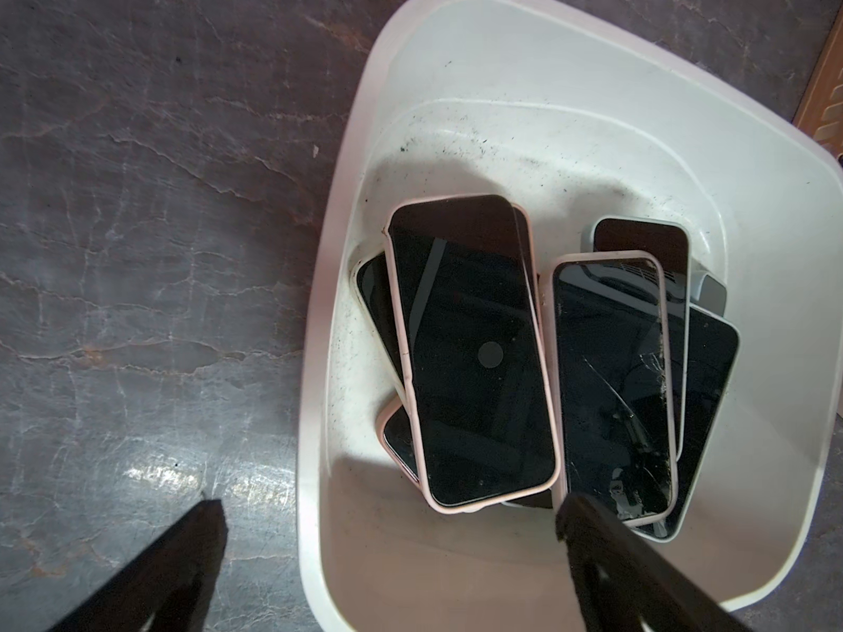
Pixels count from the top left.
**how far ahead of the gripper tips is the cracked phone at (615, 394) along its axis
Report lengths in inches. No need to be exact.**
Approximately 4 inches.

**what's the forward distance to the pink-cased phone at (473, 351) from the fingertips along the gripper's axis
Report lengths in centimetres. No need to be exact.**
Approximately 9 centimetres.

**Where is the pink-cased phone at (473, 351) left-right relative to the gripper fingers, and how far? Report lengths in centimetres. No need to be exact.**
4 centimetres to the right.

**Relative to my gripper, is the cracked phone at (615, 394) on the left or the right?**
Right.

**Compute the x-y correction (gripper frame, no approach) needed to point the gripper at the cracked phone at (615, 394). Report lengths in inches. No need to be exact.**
5 inches to the right / 2 inches down.

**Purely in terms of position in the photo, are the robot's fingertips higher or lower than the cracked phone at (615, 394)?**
Lower.

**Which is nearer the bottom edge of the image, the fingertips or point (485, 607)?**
Point (485, 607).

